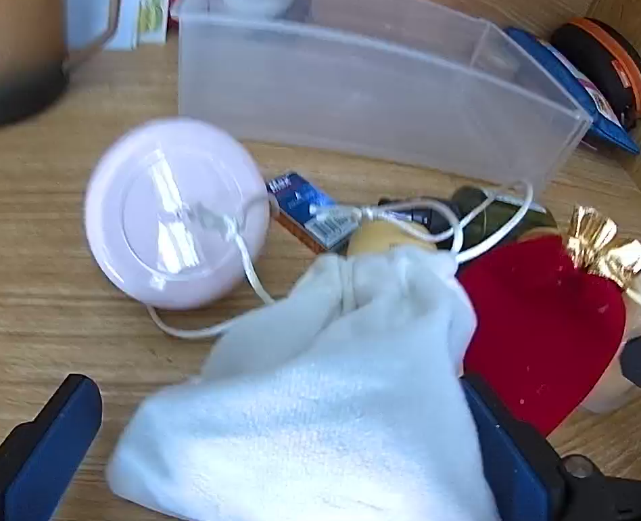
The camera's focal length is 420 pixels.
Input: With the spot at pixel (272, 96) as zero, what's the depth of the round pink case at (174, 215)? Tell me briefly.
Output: -7.3 centimeters, approximately.
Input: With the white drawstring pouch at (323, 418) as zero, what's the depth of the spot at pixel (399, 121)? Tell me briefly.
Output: 13.7 centimeters, approximately.
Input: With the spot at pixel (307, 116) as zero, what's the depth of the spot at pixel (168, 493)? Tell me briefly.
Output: -13.0 centimeters, approximately.
